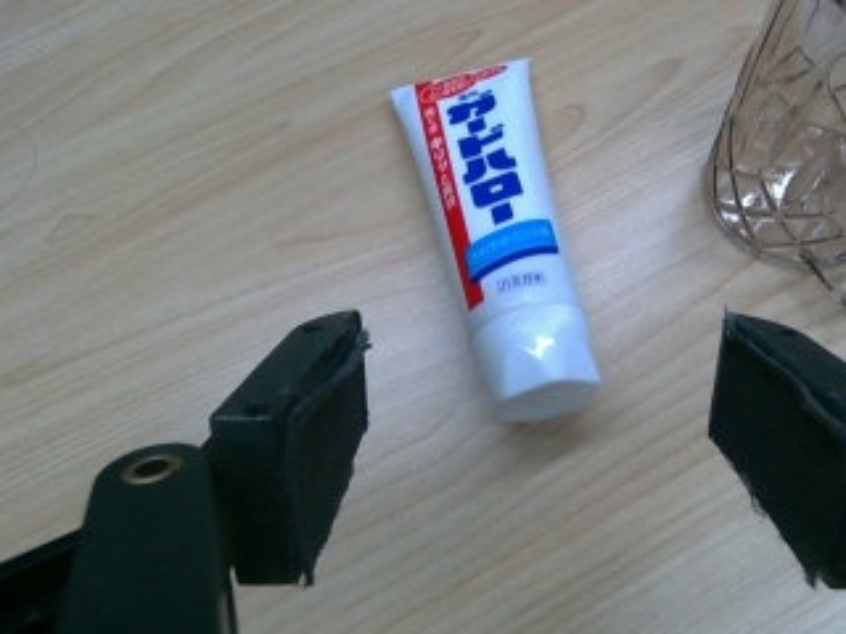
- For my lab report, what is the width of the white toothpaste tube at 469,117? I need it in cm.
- 3.8cm or so.
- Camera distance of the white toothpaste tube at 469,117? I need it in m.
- The depth is 0.221m.
